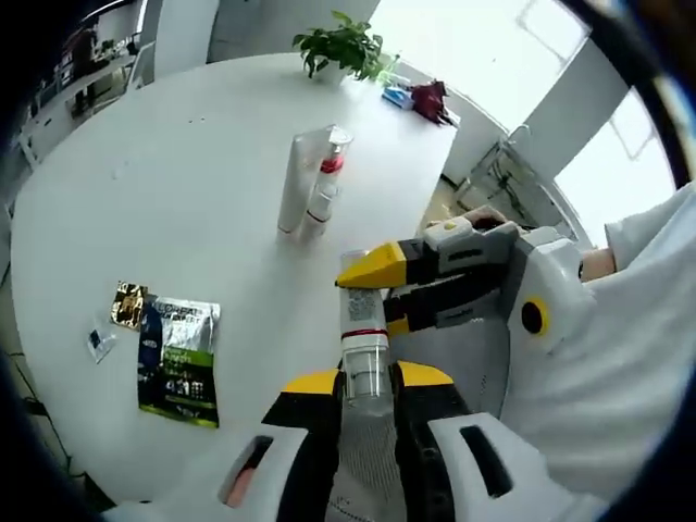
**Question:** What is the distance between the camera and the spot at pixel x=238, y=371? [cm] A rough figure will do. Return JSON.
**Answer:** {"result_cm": 23}

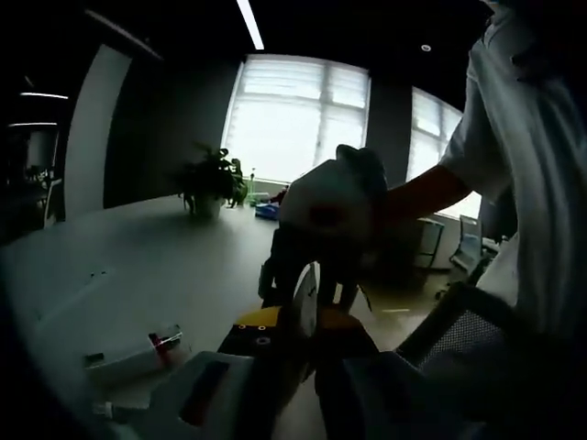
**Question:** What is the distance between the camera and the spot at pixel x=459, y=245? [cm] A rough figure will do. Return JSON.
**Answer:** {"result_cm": 164}

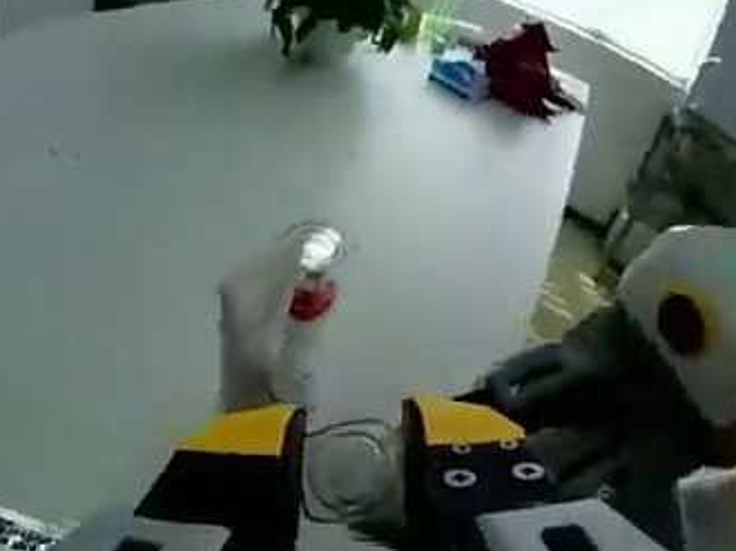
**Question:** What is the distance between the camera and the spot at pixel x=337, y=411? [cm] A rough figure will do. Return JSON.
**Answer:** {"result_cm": 40}

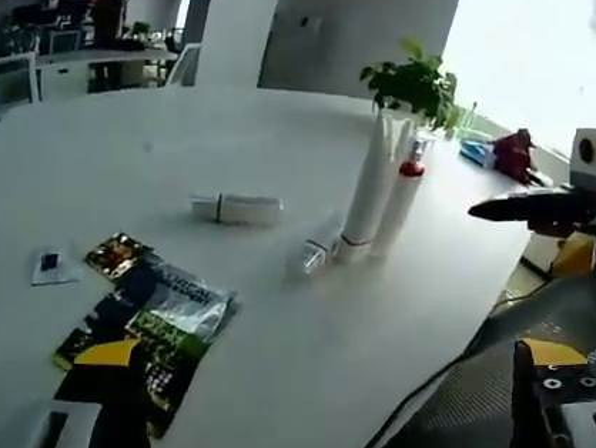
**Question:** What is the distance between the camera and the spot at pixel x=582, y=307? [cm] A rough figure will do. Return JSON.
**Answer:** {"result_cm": 20}

